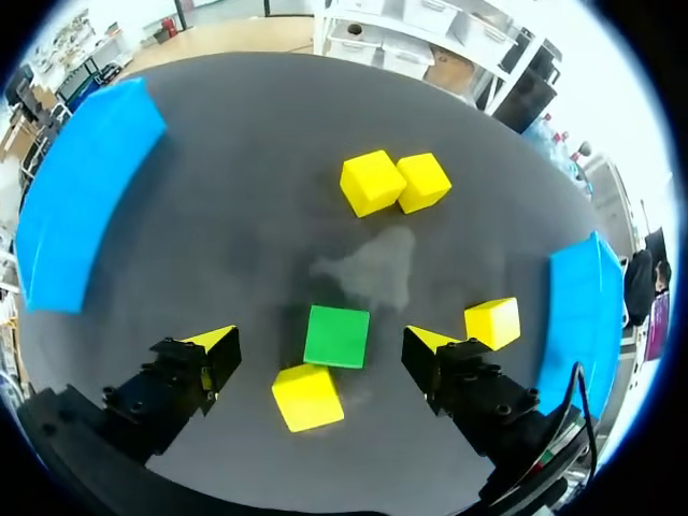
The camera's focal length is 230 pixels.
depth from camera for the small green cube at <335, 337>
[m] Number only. 0.102
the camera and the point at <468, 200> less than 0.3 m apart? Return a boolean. true
